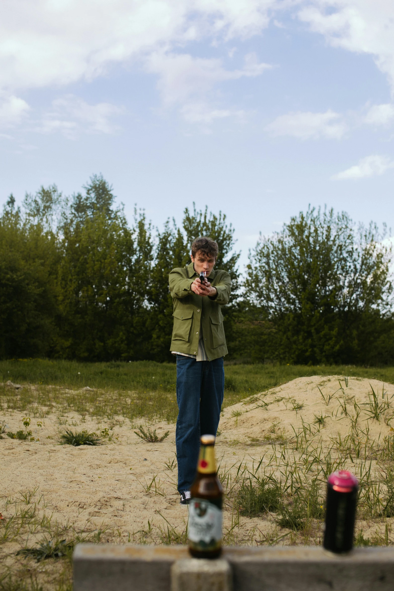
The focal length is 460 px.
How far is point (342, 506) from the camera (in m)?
1.846
